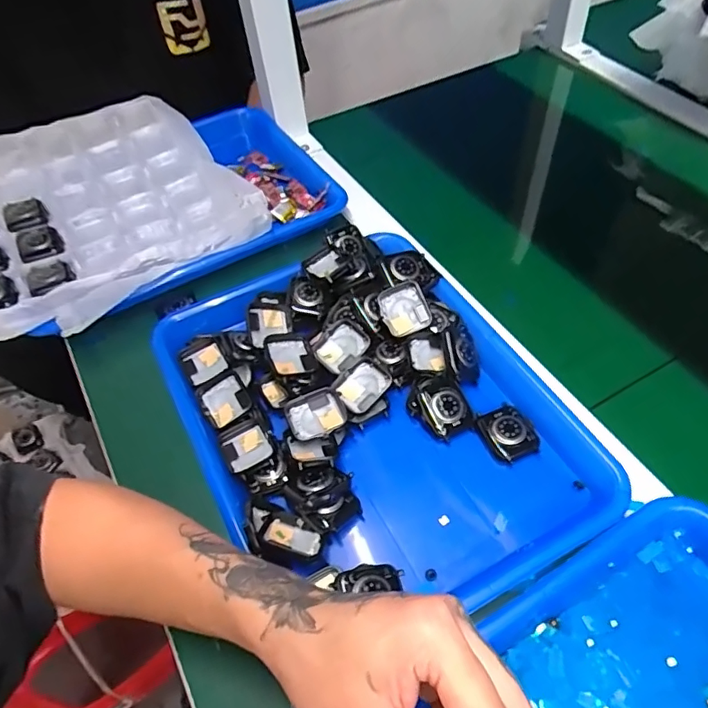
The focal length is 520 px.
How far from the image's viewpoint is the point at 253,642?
0.22 metres

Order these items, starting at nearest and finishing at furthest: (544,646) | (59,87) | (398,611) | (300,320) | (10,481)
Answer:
(398,611)
(544,646)
(10,481)
(300,320)
(59,87)

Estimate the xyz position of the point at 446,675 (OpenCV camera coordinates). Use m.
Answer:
(0.035, 0.121, 0.177)

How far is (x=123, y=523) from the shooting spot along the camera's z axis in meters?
0.30

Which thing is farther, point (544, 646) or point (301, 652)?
point (544, 646)

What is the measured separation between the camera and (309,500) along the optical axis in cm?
33.7

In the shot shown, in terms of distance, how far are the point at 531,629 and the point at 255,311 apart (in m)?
0.31

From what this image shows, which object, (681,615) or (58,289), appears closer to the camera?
(681,615)

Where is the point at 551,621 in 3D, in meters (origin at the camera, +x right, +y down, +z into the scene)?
(0.122, 0.166, 0.291)

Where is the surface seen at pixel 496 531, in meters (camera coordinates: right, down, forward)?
(0.099, 0.125, 0.338)

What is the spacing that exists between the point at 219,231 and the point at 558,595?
1.347 feet

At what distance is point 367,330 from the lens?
43.2cm

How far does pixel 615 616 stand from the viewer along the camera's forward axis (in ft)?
0.95

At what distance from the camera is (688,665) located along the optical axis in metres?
0.27

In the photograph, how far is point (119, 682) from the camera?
2.586 ft

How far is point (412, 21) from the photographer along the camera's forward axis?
4.275 feet

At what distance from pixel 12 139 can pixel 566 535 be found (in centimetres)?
68.7

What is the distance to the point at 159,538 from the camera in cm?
28.3

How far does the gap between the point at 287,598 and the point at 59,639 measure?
607 millimetres

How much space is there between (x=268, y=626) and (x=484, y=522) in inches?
7.01

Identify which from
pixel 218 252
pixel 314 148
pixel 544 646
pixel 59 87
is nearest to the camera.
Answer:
pixel 544 646

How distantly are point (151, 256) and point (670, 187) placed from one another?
26.57 inches

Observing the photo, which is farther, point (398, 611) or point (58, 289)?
point (58, 289)
